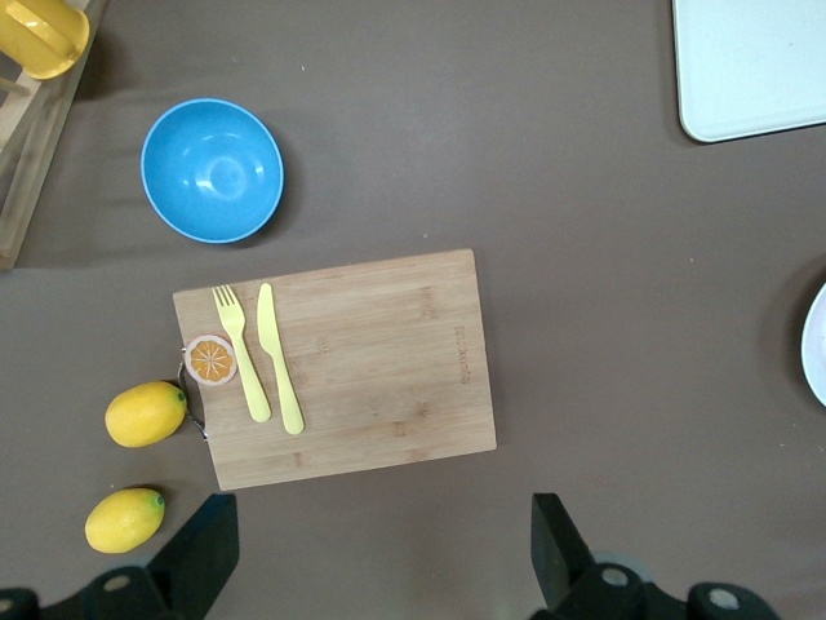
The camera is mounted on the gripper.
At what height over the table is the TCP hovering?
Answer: approximately 41 cm
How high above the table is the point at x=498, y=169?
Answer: approximately 0 cm
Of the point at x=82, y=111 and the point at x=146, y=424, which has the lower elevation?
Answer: the point at x=82, y=111
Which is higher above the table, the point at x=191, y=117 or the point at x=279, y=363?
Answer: the point at x=191, y=117
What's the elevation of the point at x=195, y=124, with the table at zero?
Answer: approximately 3 cm
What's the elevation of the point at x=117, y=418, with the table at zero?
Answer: approximately 5 cm
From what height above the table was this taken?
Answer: approximately 56 cm
